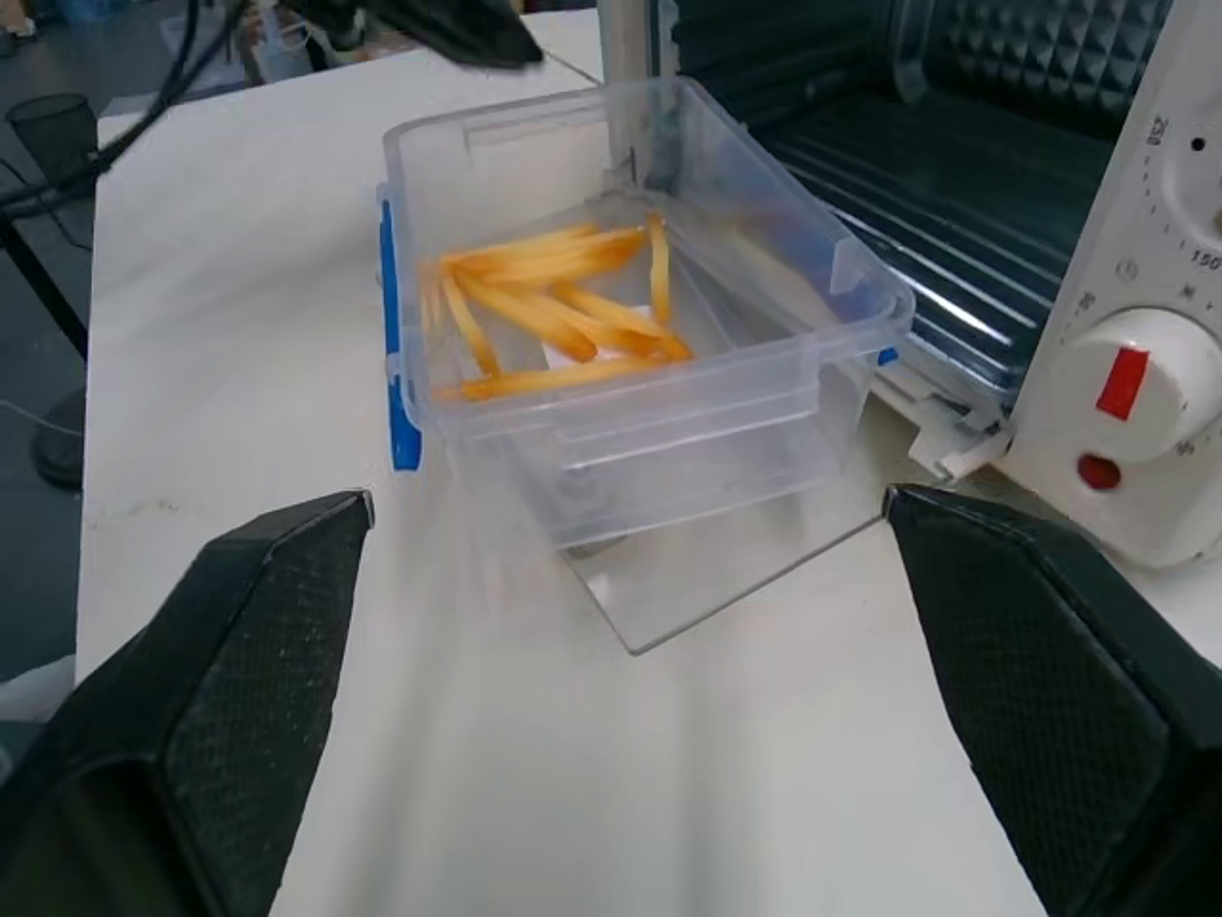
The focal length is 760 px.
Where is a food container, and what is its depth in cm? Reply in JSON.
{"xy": [613, 459], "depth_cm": 21.7}
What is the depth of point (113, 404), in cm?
35.8
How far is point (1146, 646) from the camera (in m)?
0.061
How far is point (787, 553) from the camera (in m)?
0.262
